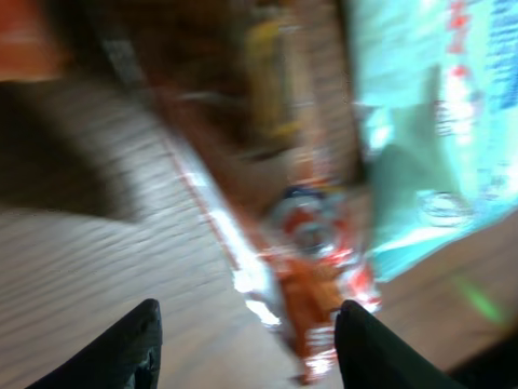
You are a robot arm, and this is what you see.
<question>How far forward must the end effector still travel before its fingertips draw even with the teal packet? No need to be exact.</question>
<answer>about 3 centimeters</answer>
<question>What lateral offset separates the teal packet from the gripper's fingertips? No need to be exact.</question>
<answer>right: 6 centimeters</answer>
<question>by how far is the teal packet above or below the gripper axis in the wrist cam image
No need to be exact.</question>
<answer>up: 6 centimeters</answer>
